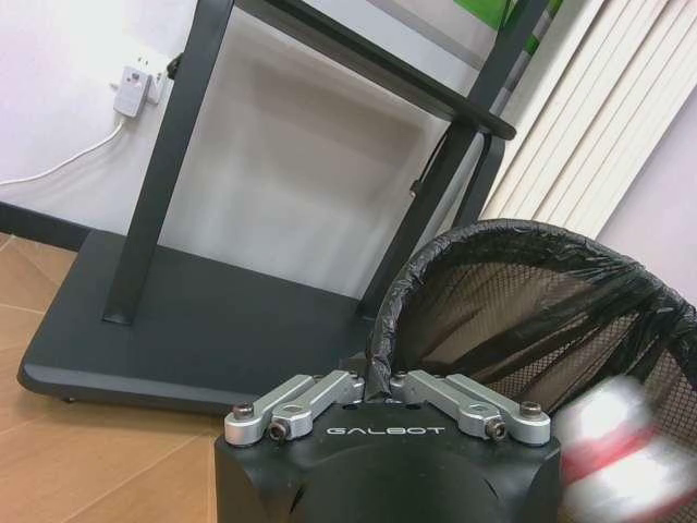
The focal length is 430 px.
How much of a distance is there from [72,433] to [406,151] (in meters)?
0.82

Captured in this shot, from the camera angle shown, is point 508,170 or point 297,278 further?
point 297,278

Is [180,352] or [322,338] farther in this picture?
[322,338]

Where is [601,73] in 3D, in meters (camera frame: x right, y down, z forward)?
(0.518, -0.403, 0.876)

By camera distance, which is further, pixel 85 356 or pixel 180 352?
pixel 180 352

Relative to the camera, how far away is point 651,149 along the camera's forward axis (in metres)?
0.99

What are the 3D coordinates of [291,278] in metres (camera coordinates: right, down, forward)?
(-0.147, 0.024, 1.067)

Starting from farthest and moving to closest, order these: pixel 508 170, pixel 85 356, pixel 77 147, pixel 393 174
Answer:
pixel 393 174, pixel 508 170, pixel 77 147, pixel 85 356

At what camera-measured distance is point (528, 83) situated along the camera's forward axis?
2.988 ft

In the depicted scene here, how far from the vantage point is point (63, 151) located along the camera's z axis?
81.4cm

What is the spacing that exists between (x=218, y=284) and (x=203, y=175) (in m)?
0.23

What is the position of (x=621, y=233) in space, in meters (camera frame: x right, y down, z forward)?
(0.668, -0.087, 1.050)

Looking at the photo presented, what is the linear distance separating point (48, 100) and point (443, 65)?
782 millimetres

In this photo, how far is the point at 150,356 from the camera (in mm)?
602

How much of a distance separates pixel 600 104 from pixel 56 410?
3.700 feet

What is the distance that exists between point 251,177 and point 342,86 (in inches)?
10.71

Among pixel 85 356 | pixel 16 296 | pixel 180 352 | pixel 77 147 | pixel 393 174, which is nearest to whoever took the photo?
pixel 85 356

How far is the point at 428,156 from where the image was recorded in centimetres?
101.9

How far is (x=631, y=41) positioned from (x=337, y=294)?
0.83 metres

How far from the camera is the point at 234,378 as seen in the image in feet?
2.11

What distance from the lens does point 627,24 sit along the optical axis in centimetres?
84.4

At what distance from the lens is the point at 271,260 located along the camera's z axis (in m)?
1.03

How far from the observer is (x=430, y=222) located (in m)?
1.05
